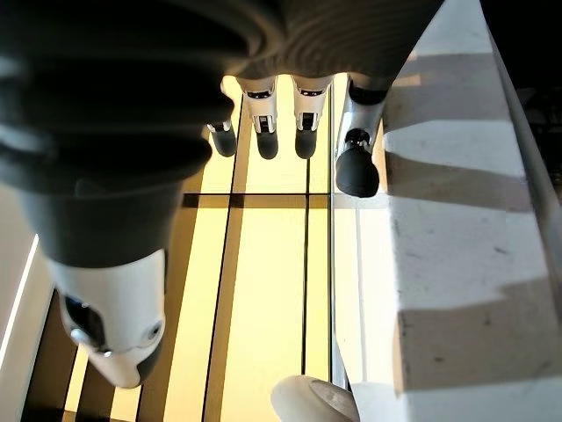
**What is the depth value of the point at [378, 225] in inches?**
approximately 4.4 in

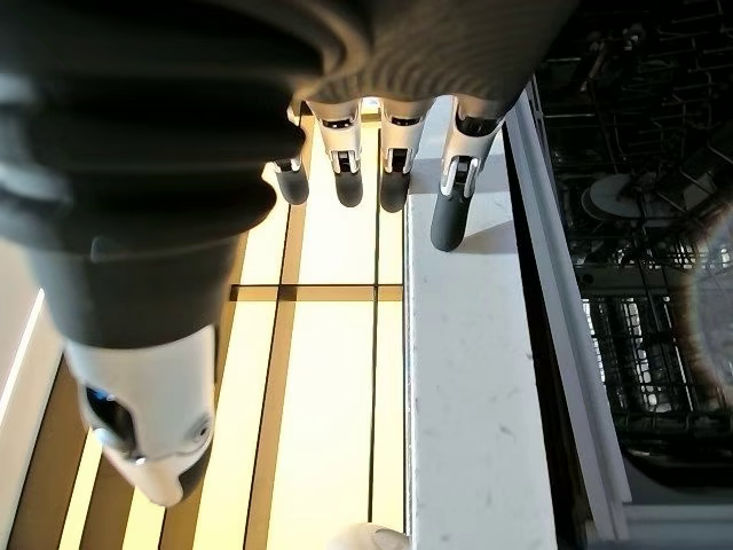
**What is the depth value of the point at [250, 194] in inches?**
approximately 2.6 in

